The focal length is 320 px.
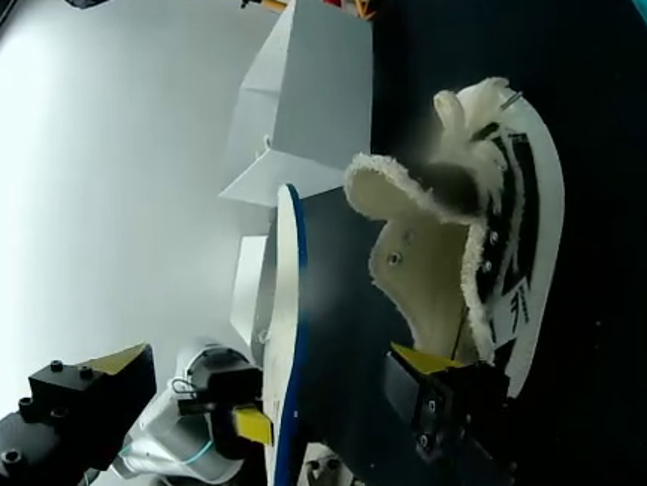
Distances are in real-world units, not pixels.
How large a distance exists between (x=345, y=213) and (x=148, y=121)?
1.38 metres

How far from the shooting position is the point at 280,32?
0.49 metres

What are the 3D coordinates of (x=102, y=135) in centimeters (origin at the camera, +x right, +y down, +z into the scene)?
(-108.5, -55.1, 122.2)

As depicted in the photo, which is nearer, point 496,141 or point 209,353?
point 496,141

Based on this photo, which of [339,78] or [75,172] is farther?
[75,172]

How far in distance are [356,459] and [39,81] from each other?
2.08 m

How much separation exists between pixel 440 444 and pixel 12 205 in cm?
185.4

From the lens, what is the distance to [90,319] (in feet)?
4.01

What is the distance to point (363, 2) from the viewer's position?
161.0 cm

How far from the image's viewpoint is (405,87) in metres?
0.36

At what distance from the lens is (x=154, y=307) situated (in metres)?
1.37

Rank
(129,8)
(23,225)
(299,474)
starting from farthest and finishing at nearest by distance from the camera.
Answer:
1. (299,474)
2. (129,8)
3. (23,225)

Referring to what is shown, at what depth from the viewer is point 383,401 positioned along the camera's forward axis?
0.31 meters

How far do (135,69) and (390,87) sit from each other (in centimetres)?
155.4

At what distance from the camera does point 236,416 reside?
0.753 feet

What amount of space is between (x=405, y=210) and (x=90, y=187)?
156.9cm

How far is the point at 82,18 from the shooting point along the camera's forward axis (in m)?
1.08

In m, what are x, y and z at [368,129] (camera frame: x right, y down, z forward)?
(0.067, -0.159, 0.422)

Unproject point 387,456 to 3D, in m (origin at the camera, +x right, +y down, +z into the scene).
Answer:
(0.079, 0.227, 0.277)

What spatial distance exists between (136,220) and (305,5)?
4.328ft

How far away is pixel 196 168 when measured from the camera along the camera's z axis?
4.767 ft

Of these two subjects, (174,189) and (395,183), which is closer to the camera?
(395,183)

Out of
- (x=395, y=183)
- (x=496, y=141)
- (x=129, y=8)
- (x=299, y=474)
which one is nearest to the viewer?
(x=395, y=183)
